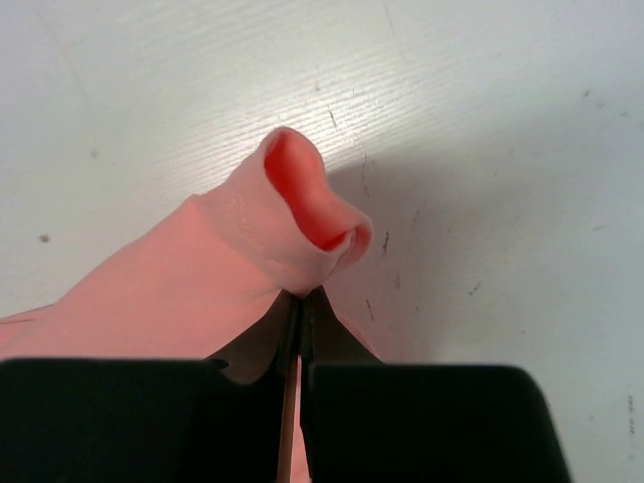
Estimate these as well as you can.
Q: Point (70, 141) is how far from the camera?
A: 9.9 inches
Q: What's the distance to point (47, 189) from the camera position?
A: 10.3 inches
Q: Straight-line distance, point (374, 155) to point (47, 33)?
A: 8.4 inches
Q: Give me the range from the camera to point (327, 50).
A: 8.6 inches
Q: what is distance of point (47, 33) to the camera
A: 9.3 inches
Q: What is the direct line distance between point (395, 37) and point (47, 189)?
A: 9.5 inches
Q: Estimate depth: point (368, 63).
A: 8.5 inches
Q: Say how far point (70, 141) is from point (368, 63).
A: 7.6 inches
